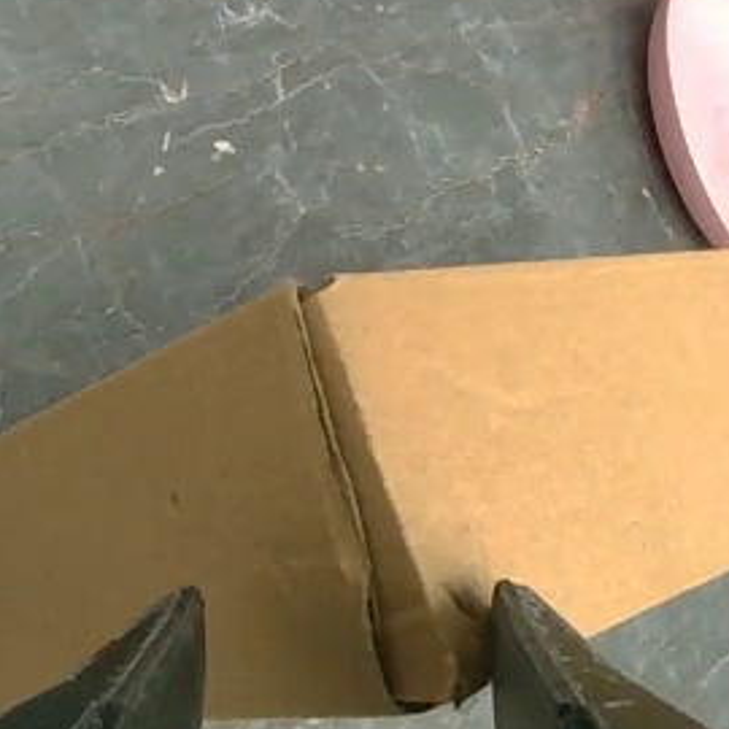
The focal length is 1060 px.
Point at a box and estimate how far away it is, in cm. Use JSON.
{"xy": [368, 449], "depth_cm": 14.0}
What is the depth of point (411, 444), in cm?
14.5
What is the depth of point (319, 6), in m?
0.412
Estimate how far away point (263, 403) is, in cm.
14.9
